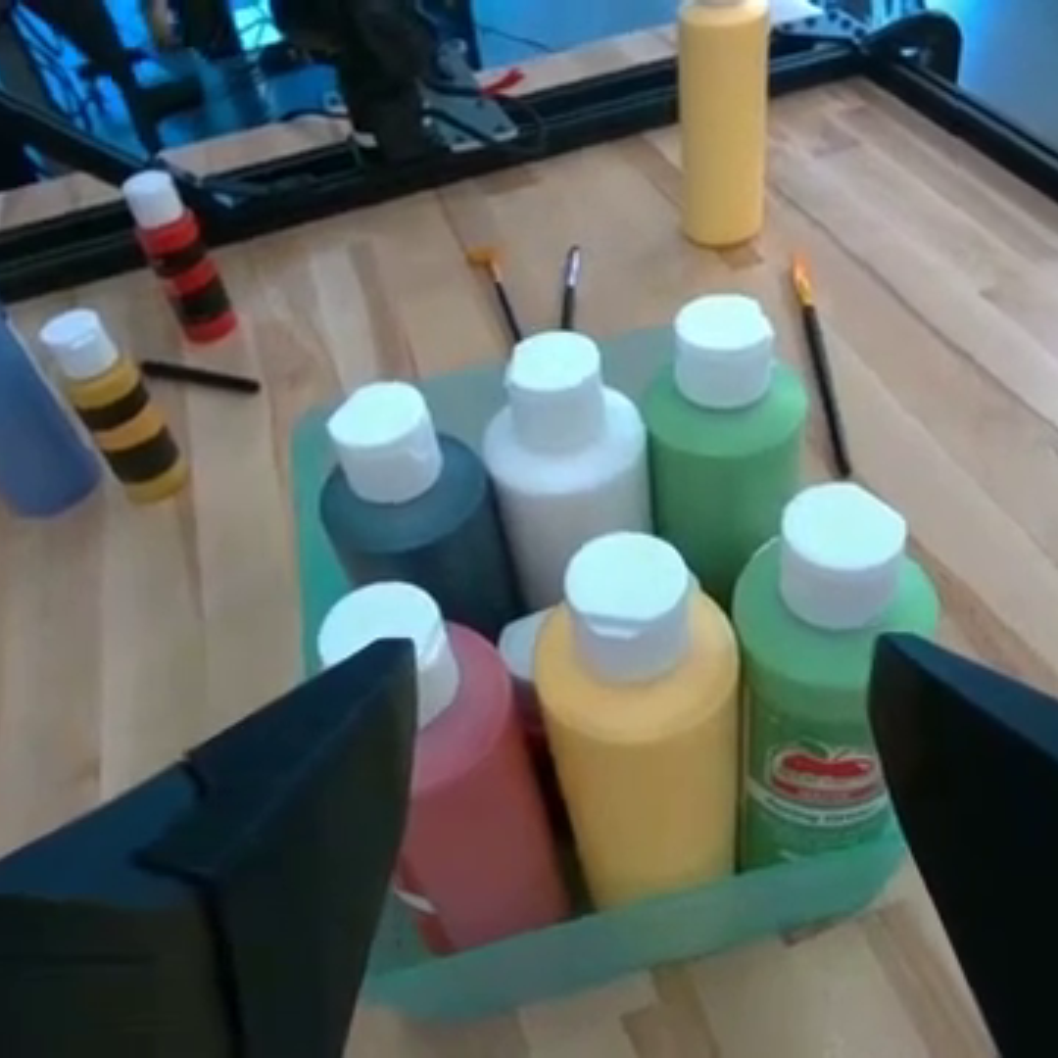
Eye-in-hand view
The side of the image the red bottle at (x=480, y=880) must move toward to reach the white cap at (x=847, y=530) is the right.
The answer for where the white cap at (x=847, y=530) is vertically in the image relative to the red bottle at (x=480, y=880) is up.
